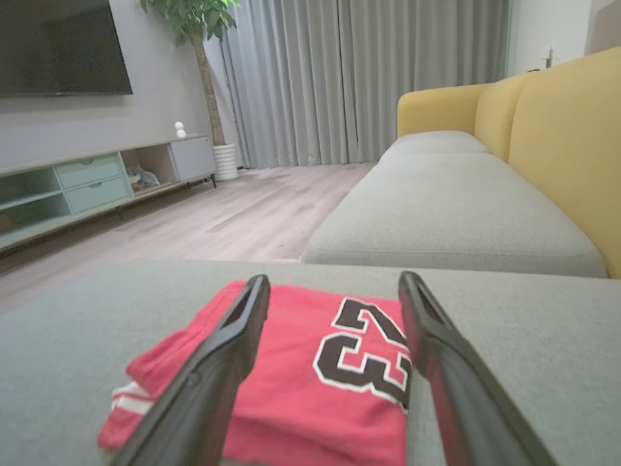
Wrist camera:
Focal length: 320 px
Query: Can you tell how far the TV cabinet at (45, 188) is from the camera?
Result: 191.5cm.
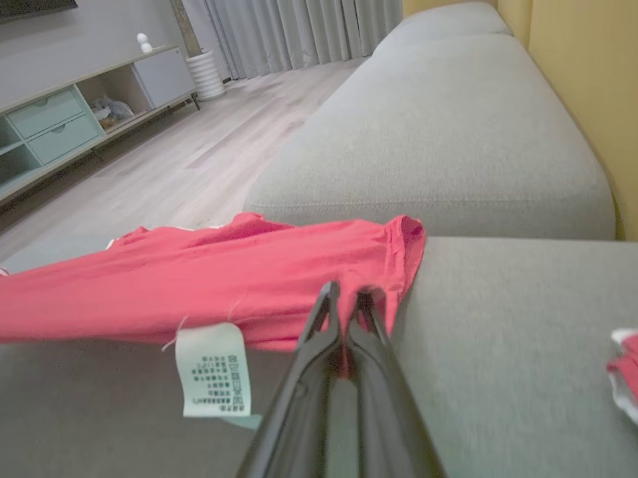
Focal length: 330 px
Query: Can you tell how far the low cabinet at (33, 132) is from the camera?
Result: 183.4cm.
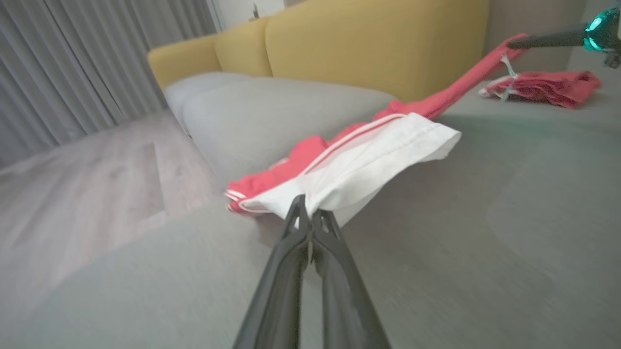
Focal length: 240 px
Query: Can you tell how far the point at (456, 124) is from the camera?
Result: 39.4cm.
